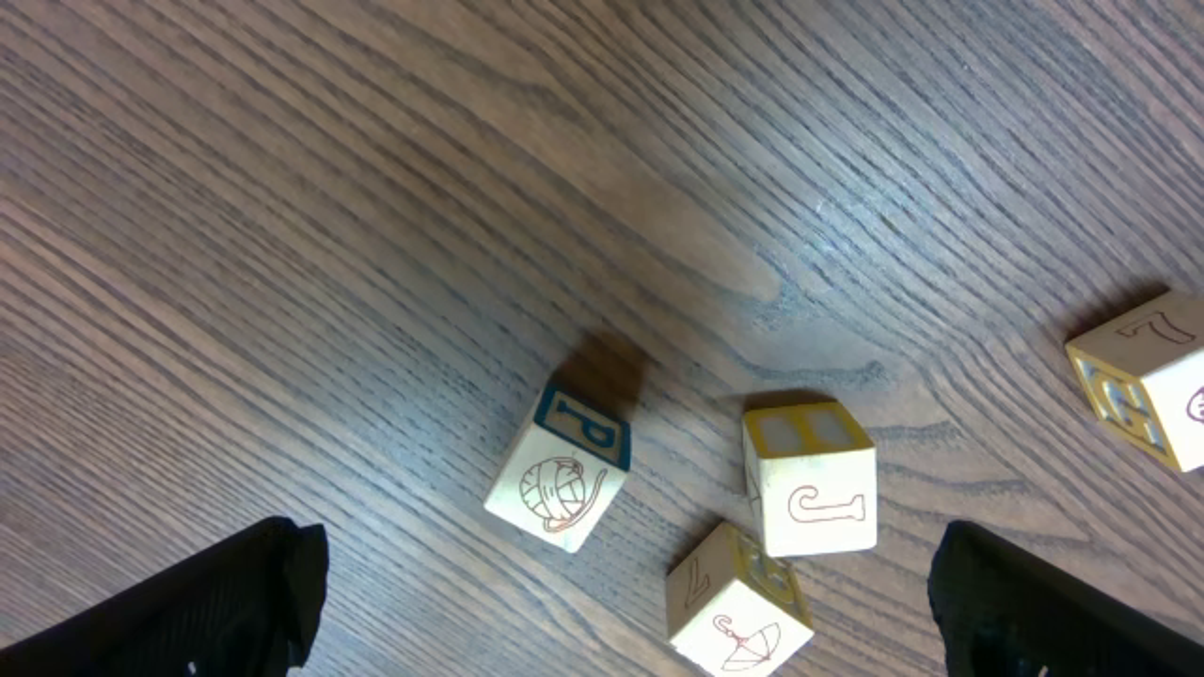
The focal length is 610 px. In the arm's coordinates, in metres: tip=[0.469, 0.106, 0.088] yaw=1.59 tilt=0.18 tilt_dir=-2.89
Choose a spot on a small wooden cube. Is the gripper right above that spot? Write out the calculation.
Small wooden cube: at (809, 448)
Going straight down, the gripper lands at: (614, 365)
Gap right in the image ≈ 0.052 m
Gap up in the image ≈ -0.013 m
Image right, in the arm's axes = (cos(yaw), sin(yaw)) = (cos(1.59), sin(1.59)) = (-0.019, 1.000)
Image up, in the arm's axes = (-sin(yaw), cos(yaw)) = (-1.000, -0.019)
Move = gap right × image right + gap up × image up = 0.052 × (-0.019, 1.000) + (-0.013) × (-1.000, -0.019) = (0.012, 0.052) m
Target = tip + move = (0.469, 0.106) + (0.012, 0.052) = (0.481, 0.158) m
Distance to move = √(0.012² + 0.052²) = 0.053 m
Lined up (within 0.02 m)? 0.053 ≥ 0.02, so no
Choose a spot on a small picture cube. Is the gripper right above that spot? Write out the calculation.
Small picture cube: at (567, 467)
Going straight down, the gripper lands at: (614, 365)
Gap right in the image ≈ -0.011 m
Gap up in the image ≈ -0.019 m
Image right, in the arm's axes = (cos(yaw), sin(yaw)) = (cos(1.59), sin(1.59)) = (-0.019, 1.000)
Image up, in the arm's axes = (-sin(yaw), cos(yaw)) = (-1.000, -0.019)
Move = gap right × image right + gap up × image up = -0.011 × (-0.019, 1.000) + (-0.019) × (-1.000, -0.019) = (0.019, -0.011) m
Target = tip + move = (0.469, 0.106) + (0.019, -0.011) = (0.488, 0.095) m
Distance to move = √(0.019² + (-0.011)²) = 0.022 m
Lined up (within 0.02 m)? 0.022 ≥ 0.02, so no
